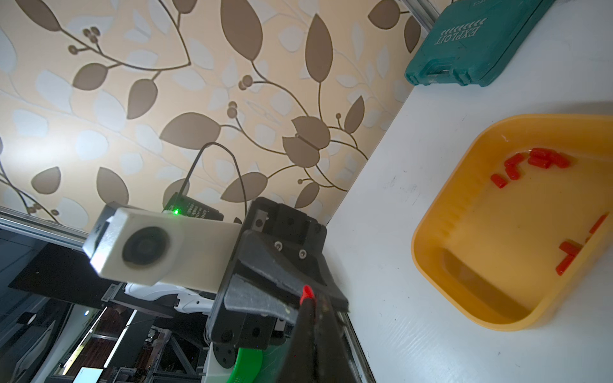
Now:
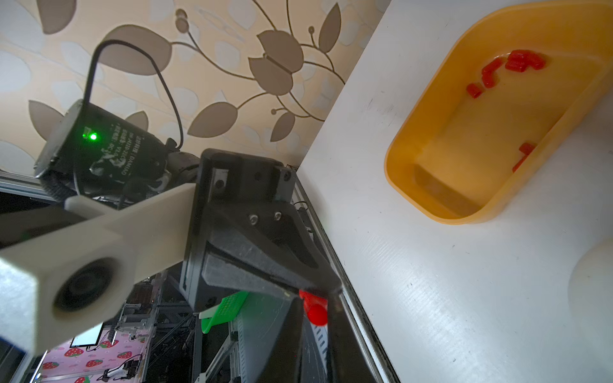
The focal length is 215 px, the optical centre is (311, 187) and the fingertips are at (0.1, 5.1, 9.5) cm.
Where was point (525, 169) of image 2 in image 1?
[573, 272]
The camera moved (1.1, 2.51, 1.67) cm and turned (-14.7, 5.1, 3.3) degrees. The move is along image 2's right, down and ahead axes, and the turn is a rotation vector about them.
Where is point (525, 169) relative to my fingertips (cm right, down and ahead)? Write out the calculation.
Same point in image 1: (573, 272)
Lens distortion: small, but non-square pixels can throw off triangulation
Depth ~ 21.0 cm
Right of the camera = (x - centre x) * depth / focal length = (525 - 311) * 21.0 / 215 = 20.9 cm
Down from the camera = (y - centre y) * depth / focal length = (169 - 187) * 21.0 / 215 = -1.8 cm
From the fingertips = (right, down, depth) - fingertips = (20.9, -1.8, 21.0) - (0.1, 5.1, 9.5) = (20.8, -6.9, 11.5) cm
Between the fingers? no
